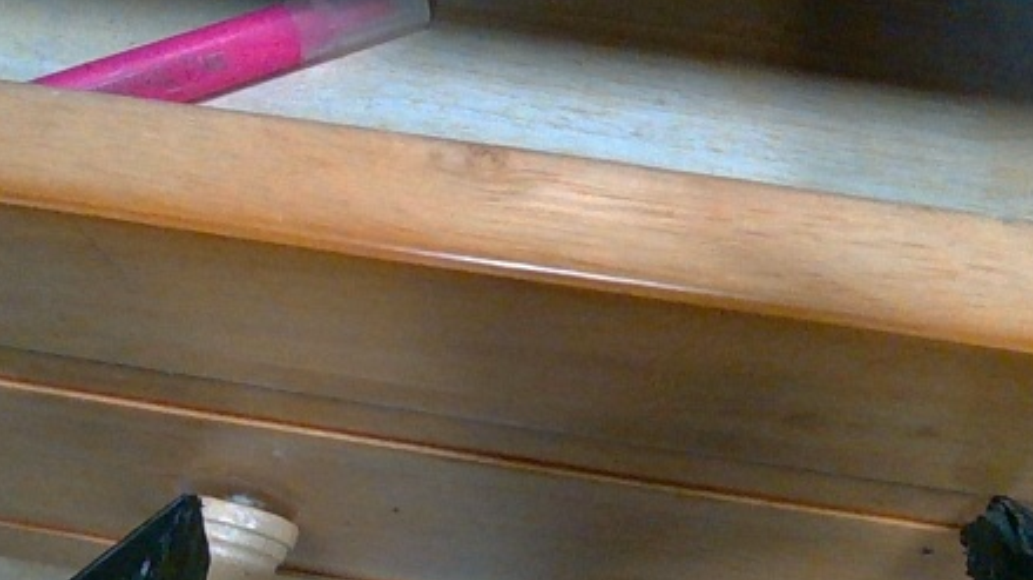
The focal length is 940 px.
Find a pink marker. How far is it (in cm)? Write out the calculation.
Pixel: (198, 64)
Endpoints: (225, 22), (244, 82)
Apparent size = √((244 - 225)² + (82 - 22)²) = 63 px
Real size ≈ 1.4 cm
Distance from the camera = focal length · real size / apparent size = 940 · 1.4 / 63 = 20.9 cm
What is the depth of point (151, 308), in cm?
8.5
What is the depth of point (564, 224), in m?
0.07
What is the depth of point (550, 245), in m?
0.07
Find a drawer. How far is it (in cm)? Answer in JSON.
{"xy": [630, 308], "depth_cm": 7.3}
